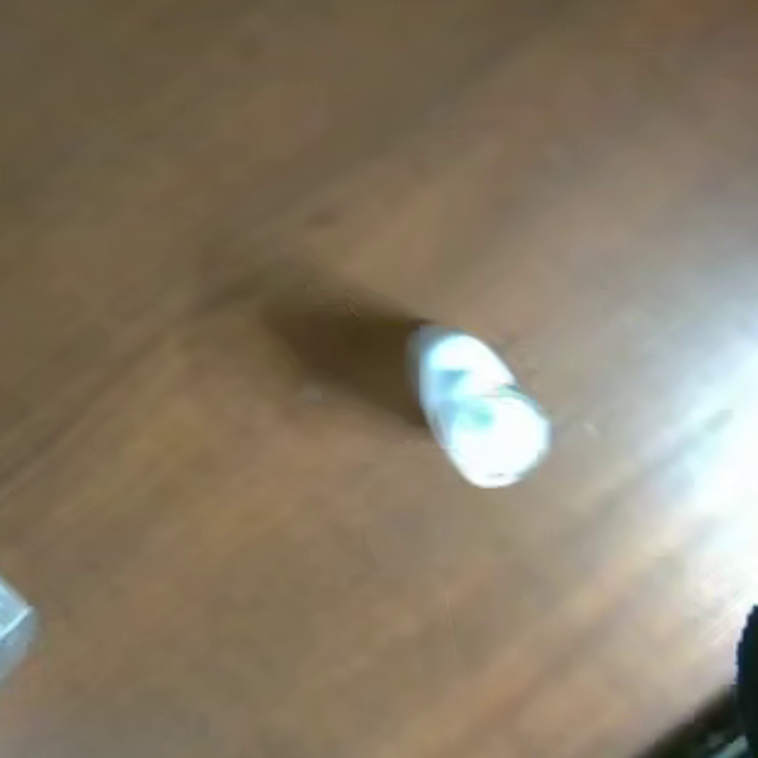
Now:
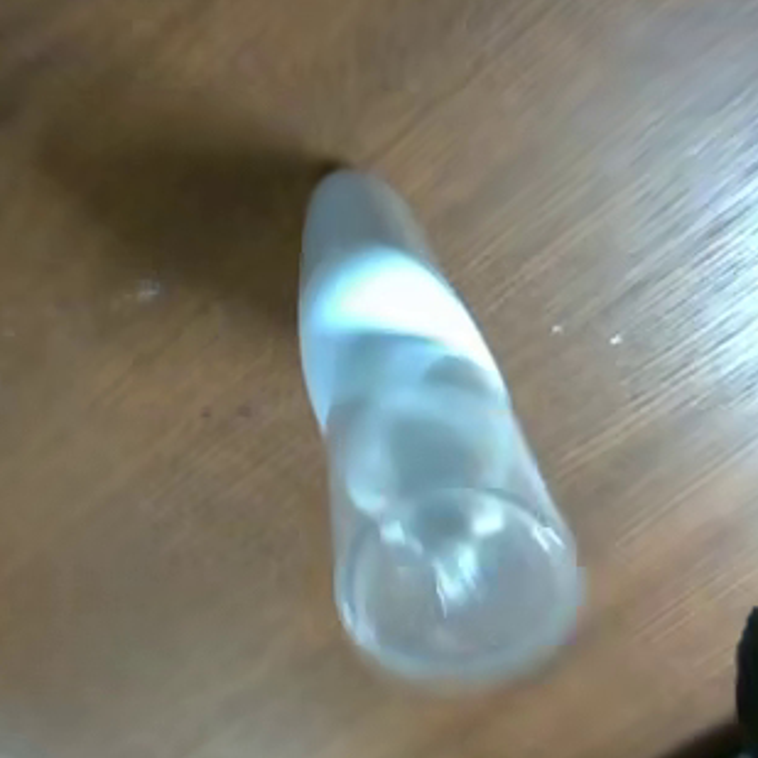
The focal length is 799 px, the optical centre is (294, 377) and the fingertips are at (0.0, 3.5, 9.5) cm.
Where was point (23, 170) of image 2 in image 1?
[252, 323]
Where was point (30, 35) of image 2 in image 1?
[268, 253]
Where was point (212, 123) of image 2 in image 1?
[364, 300]
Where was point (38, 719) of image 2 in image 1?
[202, 705]
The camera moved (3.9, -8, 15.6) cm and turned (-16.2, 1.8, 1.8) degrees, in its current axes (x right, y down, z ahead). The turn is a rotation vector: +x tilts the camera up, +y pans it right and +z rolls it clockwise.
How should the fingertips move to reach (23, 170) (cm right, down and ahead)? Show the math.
In image 1: (252, 323)
Lens distortion: small
With the camera's turn undone = (252, 323) rotated by (16.2, -1.8, -1.8) degrees = (218, 87)
Disparity in x = 218 − 23 = 195 px
Pixels from centre = 218 − 294 = -76 px
Depth = (focal length × move right − pixels from centre × move ahead) ÷ disparity = (799 × 3.9 − (-76) × 15.6) ÷ 195 = (3116.1 − (-1185.6)) ÷ 195 = 4301.7 ÷ 195 = 22.1 cm
Right of the camera = (x − centre x) × depth ÷ focal length = (23 − 294) × 22.1 ÷ 799 = -7.5 cm
Down from the camera = (y − centre y) × depth ÷ focal length = (170 − 377) × 22.1 ÷ 799 = -5.7 cm
Offset = (right, down, depth) − fingertips = (-7.5, -5.7, 22.1) − (0.0, 3.5, 9.5) = (-7.5, -9.2, 12.6) cm
Would the fingertips close on that exact spot? no
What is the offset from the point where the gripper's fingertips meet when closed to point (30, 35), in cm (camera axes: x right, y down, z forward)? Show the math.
In image 1: (268, 253)
Lens distortion: small
With the camera's turn undone = (268, 253) rotated by (16.2, -1.8, -1.8) degrees = (231, 5)
Disparity in x = 231 − 30 = 201 px
Pixels from centre = 231 − 294 = -63 px
Depth = (focal length × move right − pixels from centre × move ahead) ÷ disparity = (799 × 3.9 − (-63) × 15.6) ÷ 201 = (3116.1 − (-982.8)) ÷ 201 = 4098.9 ÷ 201 = 20.4 cm
Right of the camera = (x − centre x) × depth ÷ focal length = (30 − 294) × 20.4 ÷ 799 = -6.7 cm
Down from the camera = (y − centre y) × depth ÷ focal length = (35 − 377) × 20.4 ÷ 799 = -8.7 cm
Offset = (right, down, depth) − fingertips = (-6.7, -8.7, 20.4) − (0.0, 3.5, 9.5) = (-6.7, -12.2, 10.9) cm
Would the fingertips close on that exact spot? no
